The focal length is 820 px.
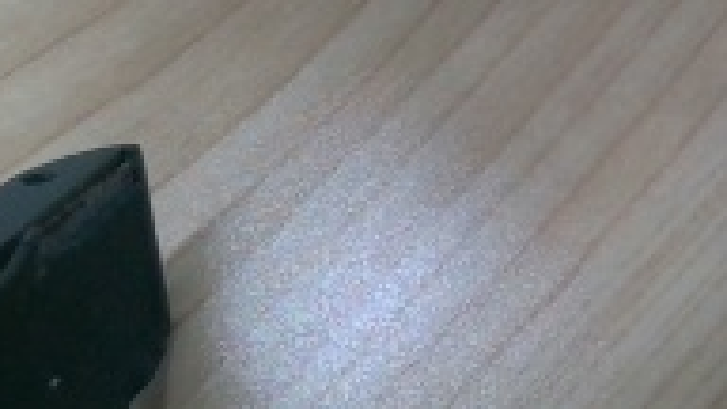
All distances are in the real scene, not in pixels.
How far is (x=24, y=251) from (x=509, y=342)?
5.2cm

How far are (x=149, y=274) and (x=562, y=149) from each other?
52 mm

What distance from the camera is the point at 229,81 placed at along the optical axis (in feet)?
0.38

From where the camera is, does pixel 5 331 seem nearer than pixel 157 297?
Yes

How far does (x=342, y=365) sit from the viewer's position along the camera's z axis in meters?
0.10

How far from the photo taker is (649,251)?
0.10 meters

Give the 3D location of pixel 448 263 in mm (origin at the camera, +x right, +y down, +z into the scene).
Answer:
(11, 7, 101)

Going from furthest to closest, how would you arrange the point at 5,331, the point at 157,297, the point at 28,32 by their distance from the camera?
the point at 28,32 > the point at 157,297 > the point at 5,331

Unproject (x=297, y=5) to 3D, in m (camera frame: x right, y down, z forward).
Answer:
(-0.009, -0.028, 0.118)

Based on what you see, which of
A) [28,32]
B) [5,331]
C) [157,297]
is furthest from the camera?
[28,32]

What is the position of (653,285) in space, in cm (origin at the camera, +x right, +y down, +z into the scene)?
(3.5, 1.0, 9.6)

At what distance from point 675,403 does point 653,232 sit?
0.83 inches

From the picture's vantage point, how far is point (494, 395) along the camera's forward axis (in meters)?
0.10

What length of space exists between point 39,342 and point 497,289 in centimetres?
5.0

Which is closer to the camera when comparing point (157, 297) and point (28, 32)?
point (157, 297)

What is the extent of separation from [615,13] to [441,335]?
0.05 meters

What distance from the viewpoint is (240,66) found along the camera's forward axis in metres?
0.12

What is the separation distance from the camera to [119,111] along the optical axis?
11.6cm

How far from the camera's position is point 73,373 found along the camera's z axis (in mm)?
79

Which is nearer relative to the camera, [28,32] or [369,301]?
[369,301]

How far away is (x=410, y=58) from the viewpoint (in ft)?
0.37

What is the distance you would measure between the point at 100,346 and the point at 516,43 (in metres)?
0.06

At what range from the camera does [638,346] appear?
94 millimetres
